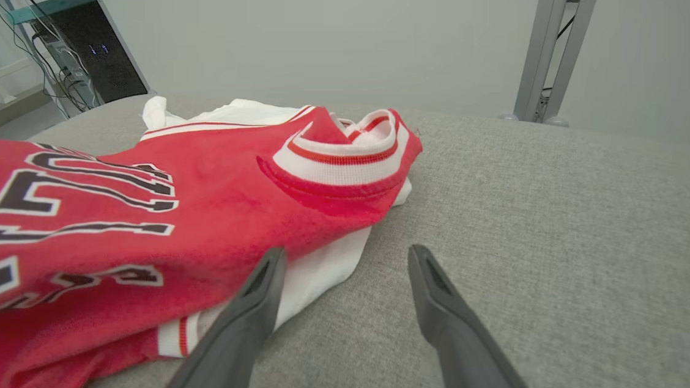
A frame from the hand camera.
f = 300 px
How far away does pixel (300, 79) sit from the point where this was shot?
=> 0.663 m
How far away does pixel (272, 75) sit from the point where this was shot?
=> 0.688 m
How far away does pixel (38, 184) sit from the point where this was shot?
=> 0.112 m
